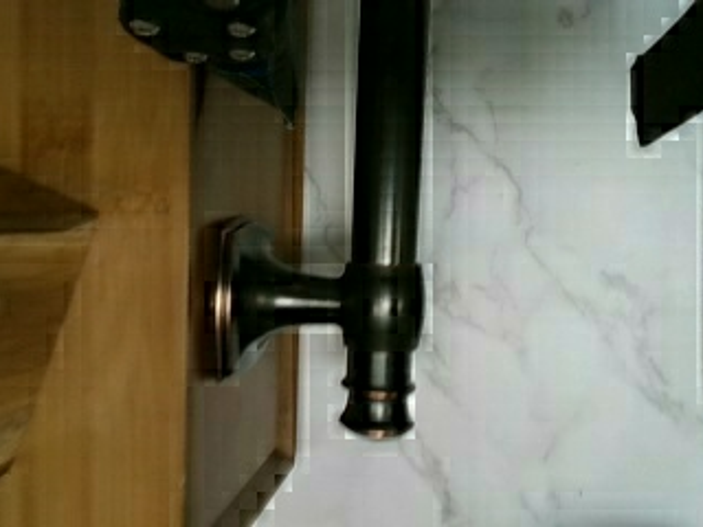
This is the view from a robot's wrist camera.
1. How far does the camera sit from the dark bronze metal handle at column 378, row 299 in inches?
8.2 in
